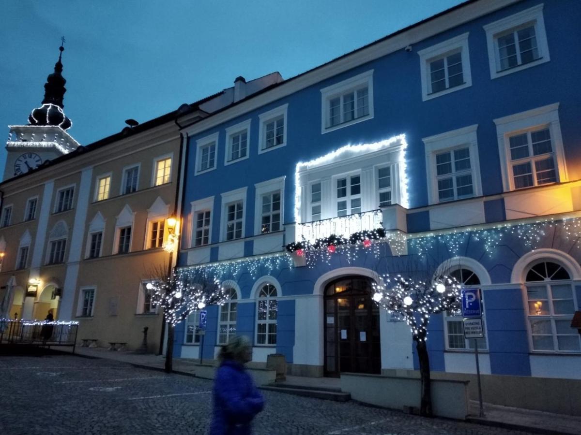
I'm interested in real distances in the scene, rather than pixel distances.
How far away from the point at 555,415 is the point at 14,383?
13.5m

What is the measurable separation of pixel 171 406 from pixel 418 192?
30.2 ft

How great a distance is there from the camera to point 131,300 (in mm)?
23969

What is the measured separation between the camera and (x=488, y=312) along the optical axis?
42.1 feet

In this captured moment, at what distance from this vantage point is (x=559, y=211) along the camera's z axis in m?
12.1

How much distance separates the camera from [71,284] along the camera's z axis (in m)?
27.6

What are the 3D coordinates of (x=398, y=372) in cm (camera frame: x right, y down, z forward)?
(314, 450, 1417)

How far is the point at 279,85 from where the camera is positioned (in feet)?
65.4

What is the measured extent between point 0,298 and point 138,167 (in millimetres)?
15801

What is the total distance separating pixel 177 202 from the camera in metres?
23.3

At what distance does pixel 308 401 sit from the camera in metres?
12.2

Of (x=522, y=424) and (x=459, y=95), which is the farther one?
(x=459, y=95)

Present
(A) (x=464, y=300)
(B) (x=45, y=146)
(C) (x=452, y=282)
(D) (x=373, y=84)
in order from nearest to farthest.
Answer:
(A) (x=464, y=300)
(C) (x=452, y=282)
(D) (x=373, y=84)
(B) (x=45, y=146)

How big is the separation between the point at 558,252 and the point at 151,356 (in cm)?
1657

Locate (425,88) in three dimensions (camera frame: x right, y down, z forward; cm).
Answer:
(434, -416, 1570)

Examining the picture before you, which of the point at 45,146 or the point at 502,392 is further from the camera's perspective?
the point at 45,146

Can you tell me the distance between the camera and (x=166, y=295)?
59.0 feet

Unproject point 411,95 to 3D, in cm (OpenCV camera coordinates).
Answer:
(396, -397, 1593)

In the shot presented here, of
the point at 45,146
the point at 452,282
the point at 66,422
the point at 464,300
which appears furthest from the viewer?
the point at 45,146

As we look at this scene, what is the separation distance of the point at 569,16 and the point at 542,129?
123 inches

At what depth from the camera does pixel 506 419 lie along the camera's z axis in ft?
33.6

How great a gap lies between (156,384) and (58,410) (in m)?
4.48

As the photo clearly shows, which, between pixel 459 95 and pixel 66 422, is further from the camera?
pixel 459 95
